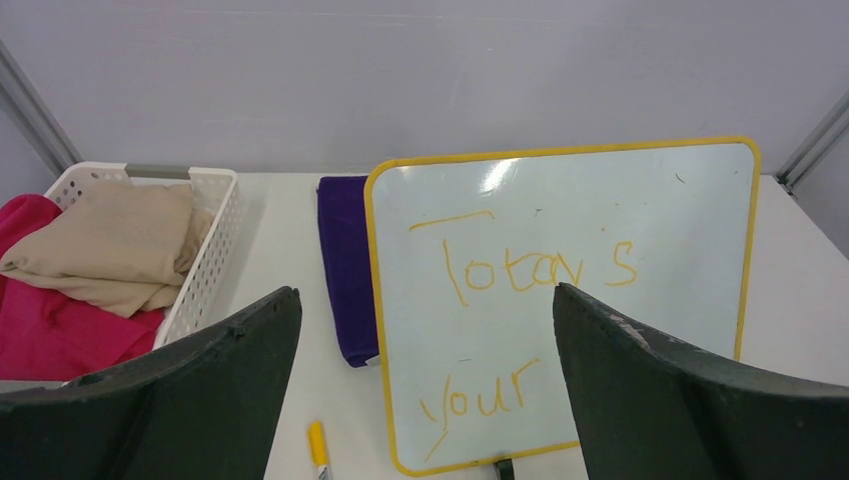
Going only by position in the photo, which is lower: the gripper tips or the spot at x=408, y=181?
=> the gripper tips
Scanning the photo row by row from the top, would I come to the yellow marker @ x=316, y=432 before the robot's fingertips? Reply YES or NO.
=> NO
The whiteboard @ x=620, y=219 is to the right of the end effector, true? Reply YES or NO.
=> YES
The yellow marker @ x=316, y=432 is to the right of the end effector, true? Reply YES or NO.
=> NO
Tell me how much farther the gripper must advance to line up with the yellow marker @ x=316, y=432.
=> roughly 4.3 cm
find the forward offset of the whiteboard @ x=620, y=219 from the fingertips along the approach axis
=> roughly 16.5 cm
